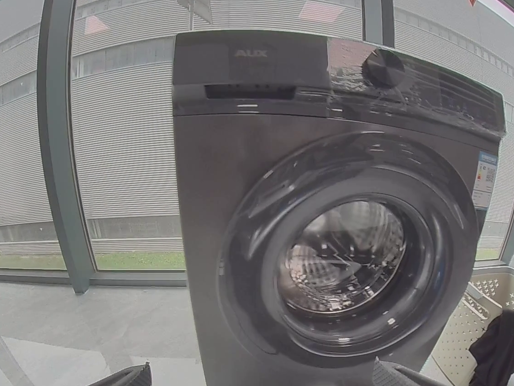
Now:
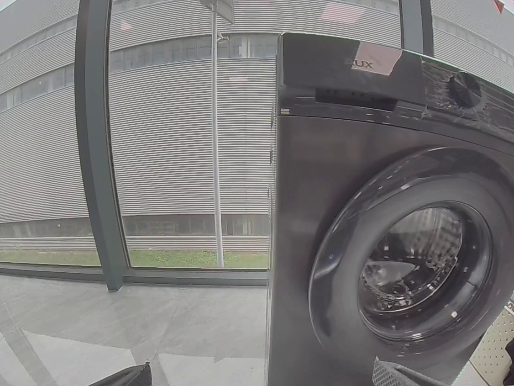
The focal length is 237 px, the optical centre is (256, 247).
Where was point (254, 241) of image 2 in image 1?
hidden
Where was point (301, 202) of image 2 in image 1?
[204, 201]
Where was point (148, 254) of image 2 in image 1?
[113, 256]
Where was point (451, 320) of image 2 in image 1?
[396, 321]
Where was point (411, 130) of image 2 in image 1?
[320, 117]
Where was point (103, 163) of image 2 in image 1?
[66, 167]
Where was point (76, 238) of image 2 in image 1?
[45, 242]
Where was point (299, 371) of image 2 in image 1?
[234, 372]
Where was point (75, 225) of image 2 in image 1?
[42, 229]
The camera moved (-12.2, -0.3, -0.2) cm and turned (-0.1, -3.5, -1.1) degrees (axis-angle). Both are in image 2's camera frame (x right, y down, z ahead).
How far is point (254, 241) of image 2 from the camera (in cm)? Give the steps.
Same point in image 1: hidden, so can't triangulate
Depth ≈ 119.8 cm
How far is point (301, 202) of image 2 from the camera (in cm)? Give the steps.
Same point in image 1: (204, 201)
Lens distortion: small
Corrected for the turn = (204, 201) rotated by (0.1, 3.5, 1.1) degrees = (220, 200)
Shift in x = 220 − 301 = -81 px
Pixels from centre = 220 − 256 = -36 px
Depth = (focal length × move right − pixels from centre × move ahead) / shift = (237 × (-12.2) − (-36) × (-0.2)) / (-81) = (-2891.4 − 7.2) / (-81) = -2898.6 / (-81) = 35.8 cm
